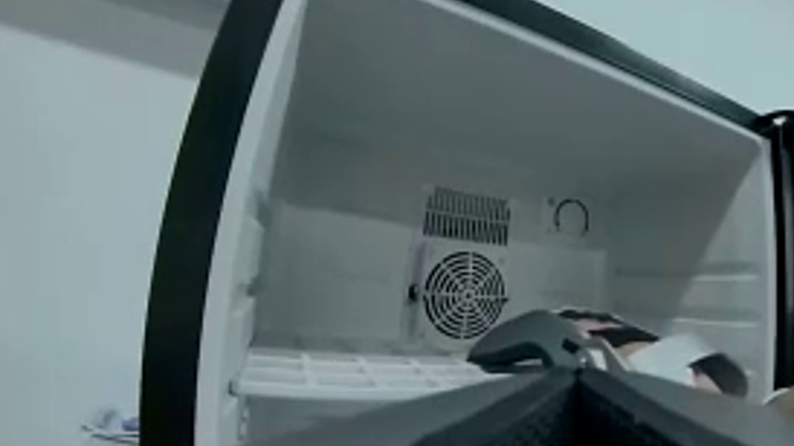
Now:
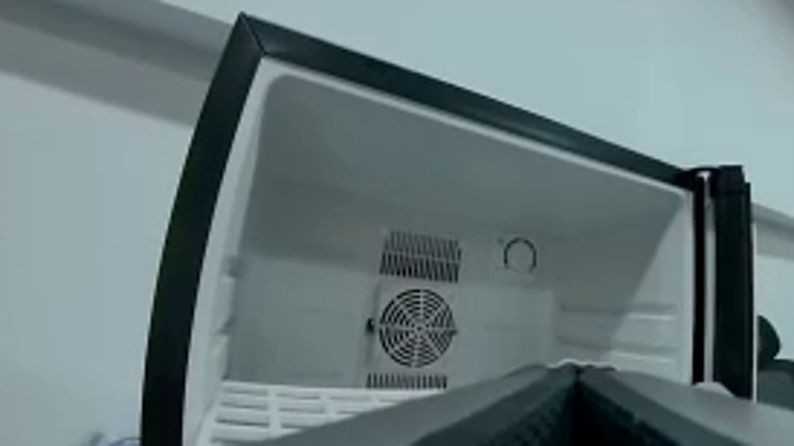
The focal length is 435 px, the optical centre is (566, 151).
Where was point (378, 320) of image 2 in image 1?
[422, 286]
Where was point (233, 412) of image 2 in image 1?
[262, 386]
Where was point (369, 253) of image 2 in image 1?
[411, 212]
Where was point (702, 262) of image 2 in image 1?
[781, 218]
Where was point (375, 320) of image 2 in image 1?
[418, 286]
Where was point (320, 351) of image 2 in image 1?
[358, 320]
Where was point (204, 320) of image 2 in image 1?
[223, 275]
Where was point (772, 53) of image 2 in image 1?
out of view
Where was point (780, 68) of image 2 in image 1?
out of view
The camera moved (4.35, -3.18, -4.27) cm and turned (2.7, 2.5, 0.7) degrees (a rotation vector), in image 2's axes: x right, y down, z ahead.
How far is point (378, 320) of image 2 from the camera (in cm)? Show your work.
Same point in image 1: (422, 286)
Lens distortion: too large to triangulate
Depth by eye ≈ 40.9 cm
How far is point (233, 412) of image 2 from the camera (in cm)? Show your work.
Same point in image 1: (262, 386)
Lens distortion: too large to triangulate
Depth by eye ≈ 19.7 cm
